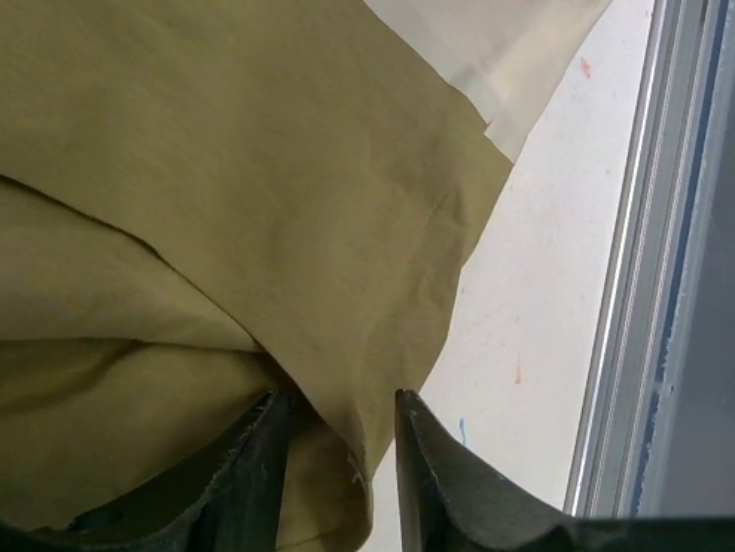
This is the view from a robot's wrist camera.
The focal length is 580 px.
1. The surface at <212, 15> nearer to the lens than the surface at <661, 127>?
Yep.
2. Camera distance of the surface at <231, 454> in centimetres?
Approx. 9.7 cm.
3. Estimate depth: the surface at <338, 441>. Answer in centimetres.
Approx. 16.0 cm.
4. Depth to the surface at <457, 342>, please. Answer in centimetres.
Approx. 20.3 cm.
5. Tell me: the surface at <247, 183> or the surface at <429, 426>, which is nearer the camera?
The surface at <429, 426>.
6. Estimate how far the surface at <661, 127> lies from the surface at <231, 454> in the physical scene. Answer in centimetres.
Approx. 27.3 cm.
